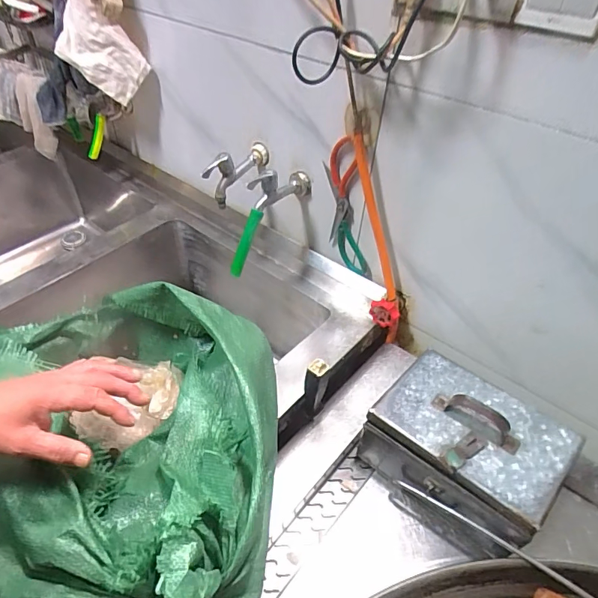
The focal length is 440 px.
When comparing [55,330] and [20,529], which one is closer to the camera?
[20,529]

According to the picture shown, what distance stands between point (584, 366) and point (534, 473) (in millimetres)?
198

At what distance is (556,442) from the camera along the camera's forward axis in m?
0.614

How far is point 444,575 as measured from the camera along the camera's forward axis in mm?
544

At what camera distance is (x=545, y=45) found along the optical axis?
51.0 centimetres

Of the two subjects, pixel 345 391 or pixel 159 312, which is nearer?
pixel 159 312

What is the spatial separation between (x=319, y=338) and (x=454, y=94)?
442 mm

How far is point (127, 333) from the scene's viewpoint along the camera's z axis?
2.253 feet

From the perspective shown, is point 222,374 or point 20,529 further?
point 222,374

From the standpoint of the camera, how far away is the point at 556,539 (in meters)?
0.634

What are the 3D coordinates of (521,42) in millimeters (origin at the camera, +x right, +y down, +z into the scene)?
(243, -280, 521)

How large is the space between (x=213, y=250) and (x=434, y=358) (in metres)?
0.595

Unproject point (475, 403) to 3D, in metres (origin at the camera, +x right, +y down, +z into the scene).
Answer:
(0.246, 0.149, 0.620)

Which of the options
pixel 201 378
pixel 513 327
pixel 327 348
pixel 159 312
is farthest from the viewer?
pixel 327 348

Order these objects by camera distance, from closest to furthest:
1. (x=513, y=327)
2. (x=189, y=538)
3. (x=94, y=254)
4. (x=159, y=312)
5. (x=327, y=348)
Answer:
(x=189, y=538) → (x=159, y=312) → (x=513, y=327) → (x=327, y=348) → (x=94, y=254)

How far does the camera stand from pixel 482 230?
68.7cm

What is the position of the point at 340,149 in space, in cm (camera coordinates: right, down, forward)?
(6.5, -23.9, 73.2)

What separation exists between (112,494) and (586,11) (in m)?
0.700

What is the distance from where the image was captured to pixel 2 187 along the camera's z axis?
136.8 cm

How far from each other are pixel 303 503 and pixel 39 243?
1.241 meters

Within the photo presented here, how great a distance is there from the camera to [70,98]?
3.647ft

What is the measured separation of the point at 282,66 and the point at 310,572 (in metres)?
0.777

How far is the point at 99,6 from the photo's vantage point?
0.889 metres
